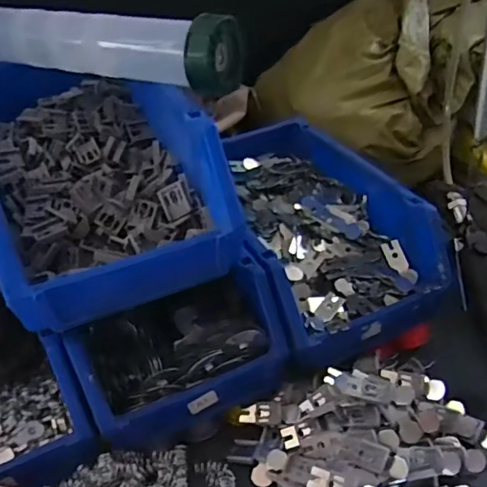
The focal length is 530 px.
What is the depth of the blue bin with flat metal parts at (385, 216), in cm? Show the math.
Opposite edges: (292, 119), (379, 346)
Actual size ~ 30.3 cm
Size in the image = sqrt((379 - 292)**2 + (346 - 119)**2) = 243 px
Distance = focal length * actual size / size in the image = 530 * 30.3 / 243 = 66.1 cm
